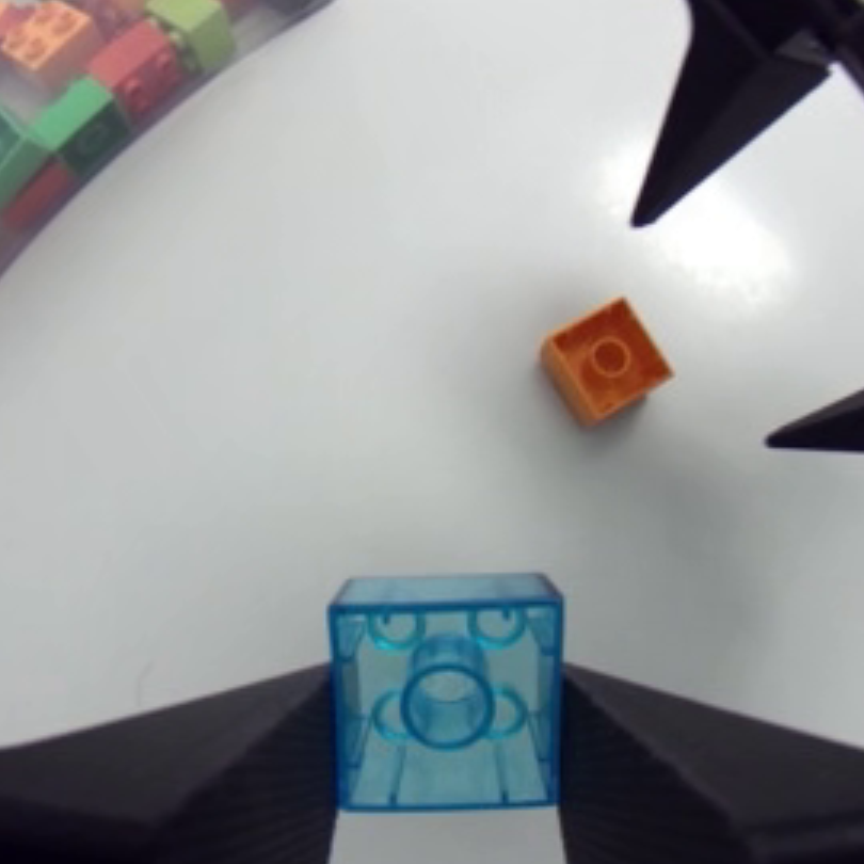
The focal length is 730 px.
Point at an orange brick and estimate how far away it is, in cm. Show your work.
Pixel: (600, 360)
Edge pixels: (579, 322), (629, 404)
Span in pixels = √((629 - 579)² + (404 - 322)²) = 96 px
Physical span ≈ 3.2 cm
Depth = focal length · physical span / span in pixels = 730 · 3.2 / 96 = 24.3 cm
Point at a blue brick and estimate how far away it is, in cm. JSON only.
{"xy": [446, 641], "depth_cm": 9.8}
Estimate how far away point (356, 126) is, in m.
0.260
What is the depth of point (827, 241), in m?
0.259
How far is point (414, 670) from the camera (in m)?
0.098
